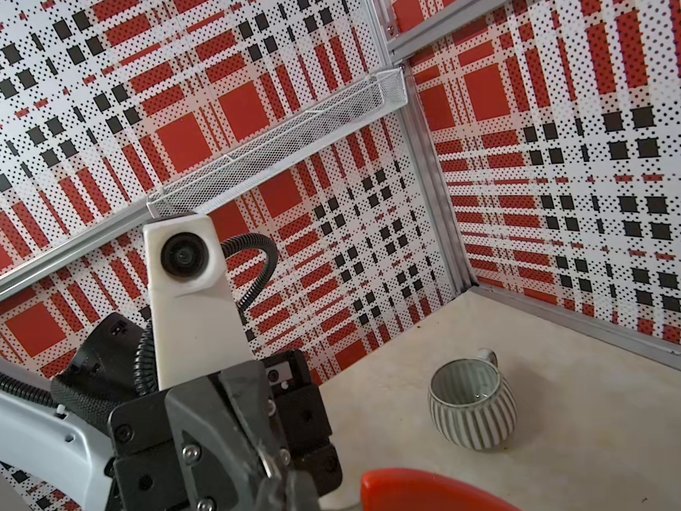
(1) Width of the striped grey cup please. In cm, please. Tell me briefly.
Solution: The striped grey cup is roughly 9.5cm across.
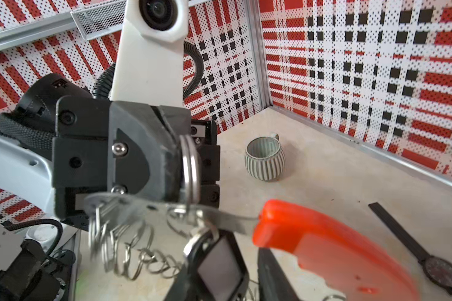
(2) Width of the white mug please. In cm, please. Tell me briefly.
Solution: The white mug is roughly 9.3cm across.
